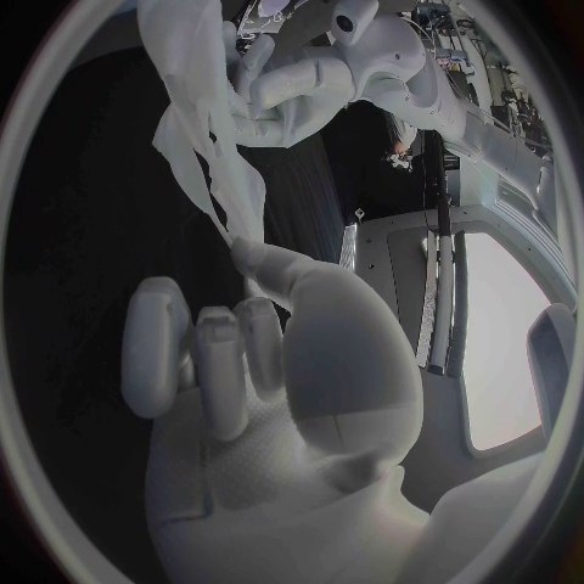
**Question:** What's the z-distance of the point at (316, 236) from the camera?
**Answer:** 150.6cm from the camera.

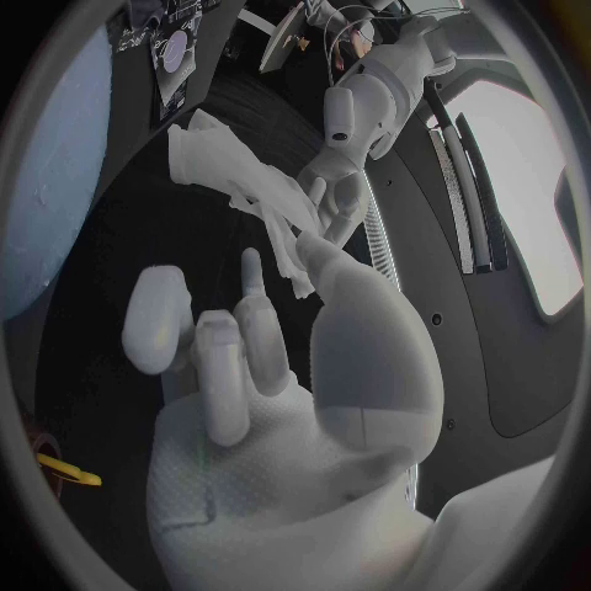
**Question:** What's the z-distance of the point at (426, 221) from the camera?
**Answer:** 119.0cm from the camera.

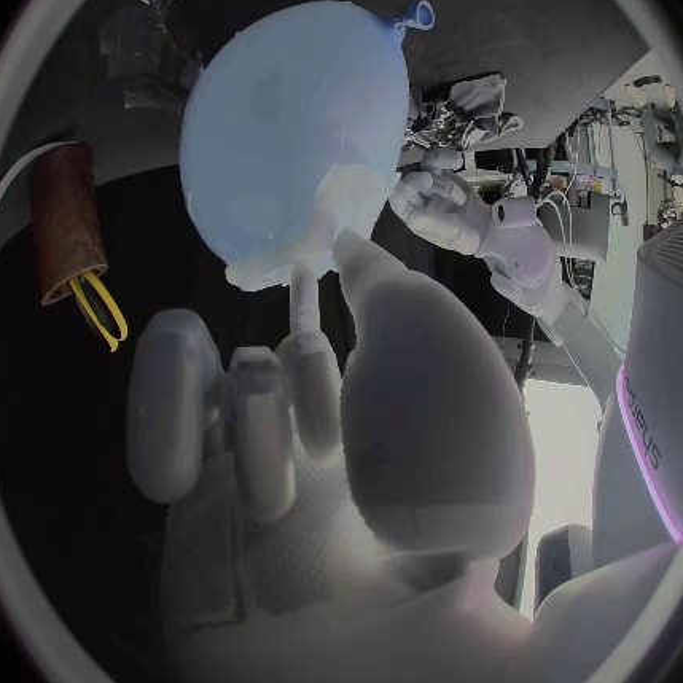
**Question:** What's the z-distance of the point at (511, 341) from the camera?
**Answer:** 246.5cm from the camera.

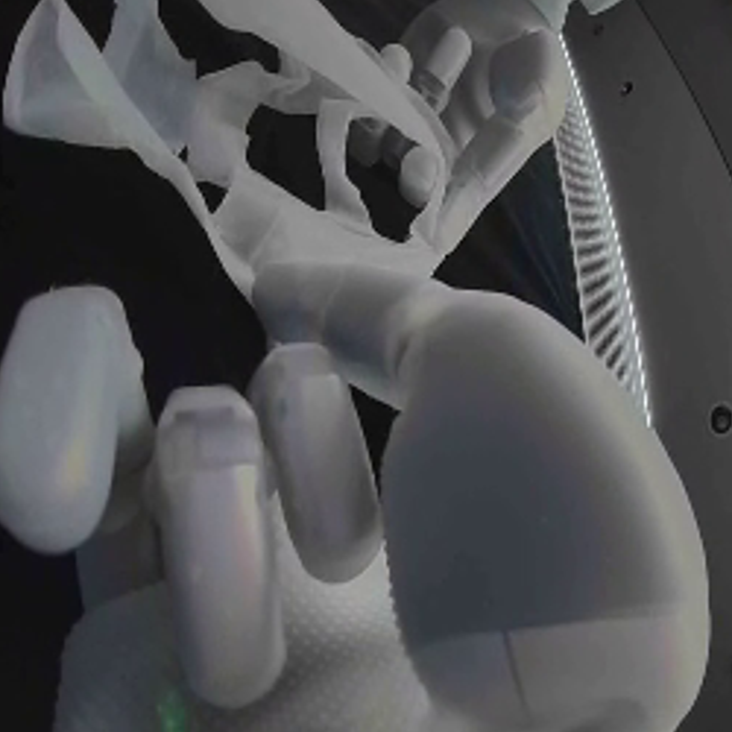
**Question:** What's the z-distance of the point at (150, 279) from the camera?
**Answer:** 55.1cm from the camera.

